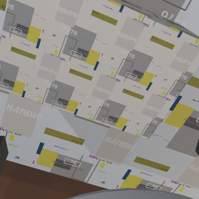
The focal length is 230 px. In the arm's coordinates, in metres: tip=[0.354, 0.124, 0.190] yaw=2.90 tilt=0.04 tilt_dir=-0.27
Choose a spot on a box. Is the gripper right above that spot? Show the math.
Box: pixel (97, 60)
Where the gripper would land: (99, 63)
Gap right in the image ≈ -0.002 m
Gap up in the image ≈ 0.003 m
Image right, in the arm's axes = (cos(yaw), sin(yaw)) = (cos(2.90), sin(2.90)) = (-0.971, 0.239)
Image up, in the arm's axes = (-sin(yaw), cos(yaw)) = (-0.239, -0.971)
Move = gap right · image right + gap up · image up = -0.002 · (-0.971, 0.239) + 0.003 · (-0.239, -0.971) = (0.001, -0.003) m
Goal = tip + move = (0.354, 0.124) + (0.001, -0.003) = (0.355, 0.121) m
Distance to move = √(0.001² + (-0.003)²) = 0.003 m
Lined up (within 0.02 m)? 0.003 < 0.02, so yes
